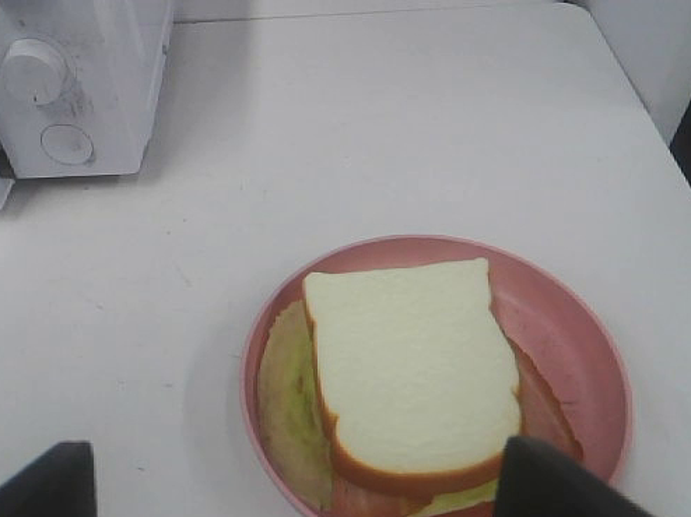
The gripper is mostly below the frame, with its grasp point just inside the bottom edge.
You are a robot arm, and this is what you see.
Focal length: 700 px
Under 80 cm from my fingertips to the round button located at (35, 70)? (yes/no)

yes

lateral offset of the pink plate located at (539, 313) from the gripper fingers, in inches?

6.1 in to the right

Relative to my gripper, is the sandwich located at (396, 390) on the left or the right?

right

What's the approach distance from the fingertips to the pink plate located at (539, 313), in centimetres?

29.2 cm

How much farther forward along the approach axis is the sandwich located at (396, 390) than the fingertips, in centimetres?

21.0 cm

